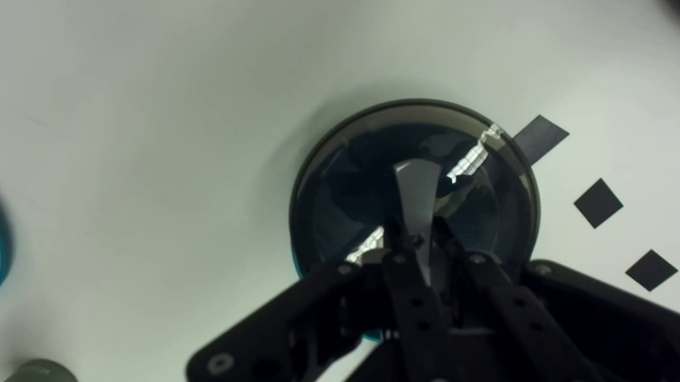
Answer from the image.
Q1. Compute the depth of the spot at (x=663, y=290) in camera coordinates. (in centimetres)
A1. Roughly 21.3 centimetres from the viewpoint.

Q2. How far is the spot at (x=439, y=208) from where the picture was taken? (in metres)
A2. Its depth is about 0.183 metres.

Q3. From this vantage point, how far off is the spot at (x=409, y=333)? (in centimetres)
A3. 8.6 centimetres, roughly.

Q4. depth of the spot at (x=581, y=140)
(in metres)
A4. Roughly 0.193 metres.

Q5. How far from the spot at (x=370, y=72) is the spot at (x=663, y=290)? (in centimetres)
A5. My estimate is 19.8 centimetres.

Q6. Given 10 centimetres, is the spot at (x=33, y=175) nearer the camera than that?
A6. No.

